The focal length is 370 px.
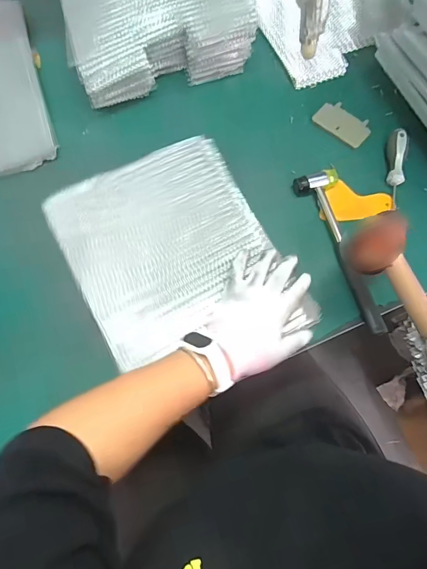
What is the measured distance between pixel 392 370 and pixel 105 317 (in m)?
0.963

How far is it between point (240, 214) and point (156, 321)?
191mm

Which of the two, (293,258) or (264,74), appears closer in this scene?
(293,258)

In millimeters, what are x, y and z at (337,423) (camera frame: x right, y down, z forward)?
(191, 214, 578)

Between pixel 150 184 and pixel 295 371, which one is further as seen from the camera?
pixel 295 371

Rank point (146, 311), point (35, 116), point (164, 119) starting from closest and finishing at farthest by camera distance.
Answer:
point (146, 311)
point (35, 116)
point (164, 119)

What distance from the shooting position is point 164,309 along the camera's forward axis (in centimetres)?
48.8

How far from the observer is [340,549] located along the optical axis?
0.232 m

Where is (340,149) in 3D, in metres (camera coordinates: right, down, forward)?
(0.198, -0.210, 0.582)

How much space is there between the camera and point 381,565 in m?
0.218

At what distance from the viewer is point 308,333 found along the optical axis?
475mm

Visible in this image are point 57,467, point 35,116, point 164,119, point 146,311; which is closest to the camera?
point 57,467

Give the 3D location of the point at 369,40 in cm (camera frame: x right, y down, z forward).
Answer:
(26.0, -40.6, 62.3)

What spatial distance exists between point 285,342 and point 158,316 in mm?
164

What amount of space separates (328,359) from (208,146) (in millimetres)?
853

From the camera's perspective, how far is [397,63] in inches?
20.70

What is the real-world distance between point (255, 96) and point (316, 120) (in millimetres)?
110

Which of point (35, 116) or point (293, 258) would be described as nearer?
point (293, 258)

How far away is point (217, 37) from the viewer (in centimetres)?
52.0

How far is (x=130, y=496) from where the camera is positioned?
0.517 m

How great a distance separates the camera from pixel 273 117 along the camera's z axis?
613 millimetres

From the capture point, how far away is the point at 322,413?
23.03 inches

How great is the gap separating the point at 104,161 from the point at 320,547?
0.571 m
